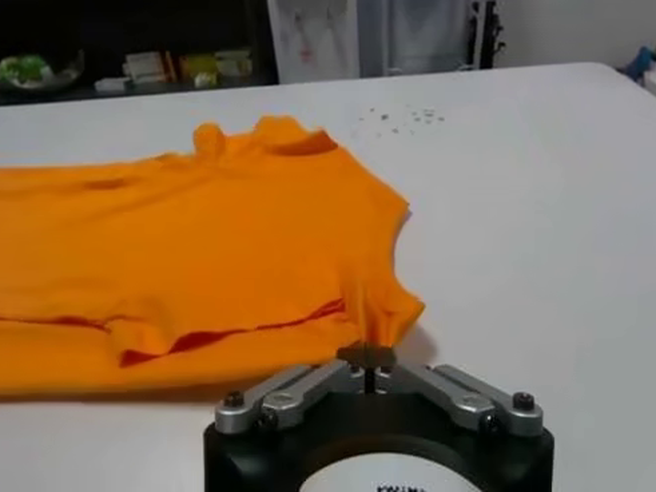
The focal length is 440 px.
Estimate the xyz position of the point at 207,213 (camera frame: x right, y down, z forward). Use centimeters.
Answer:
(-11.0, -3.0, 41.0)

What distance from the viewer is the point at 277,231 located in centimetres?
37.8

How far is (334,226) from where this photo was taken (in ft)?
1.227

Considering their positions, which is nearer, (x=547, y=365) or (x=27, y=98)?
(x=547, y=365)

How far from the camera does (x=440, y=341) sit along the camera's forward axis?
0.273 metres

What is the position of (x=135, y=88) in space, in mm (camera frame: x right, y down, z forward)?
(-767, -626, 1792)

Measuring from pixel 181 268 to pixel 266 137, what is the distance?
0.696ft

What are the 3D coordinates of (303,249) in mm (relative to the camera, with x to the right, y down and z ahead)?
(-19, 3, 355)

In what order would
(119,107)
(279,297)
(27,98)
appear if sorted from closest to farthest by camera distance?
(279,297), (119,107), (27,98)

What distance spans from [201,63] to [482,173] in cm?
168.1

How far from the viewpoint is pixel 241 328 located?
0.934 ft

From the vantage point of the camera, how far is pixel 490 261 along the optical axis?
32.7 centimetres

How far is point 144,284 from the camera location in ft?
1.115

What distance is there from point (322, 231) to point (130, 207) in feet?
0.633

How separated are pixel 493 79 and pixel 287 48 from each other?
1.090 meters

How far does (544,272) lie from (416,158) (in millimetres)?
195

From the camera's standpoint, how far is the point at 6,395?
10.74 inches

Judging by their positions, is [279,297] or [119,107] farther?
[119,107]

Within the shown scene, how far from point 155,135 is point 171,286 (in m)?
0.309

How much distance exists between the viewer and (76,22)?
1.850 m

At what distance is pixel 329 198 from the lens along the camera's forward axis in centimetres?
40.8

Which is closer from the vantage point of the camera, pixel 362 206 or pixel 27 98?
pixel 362 206

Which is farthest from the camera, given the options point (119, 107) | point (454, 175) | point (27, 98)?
point (27, 98)
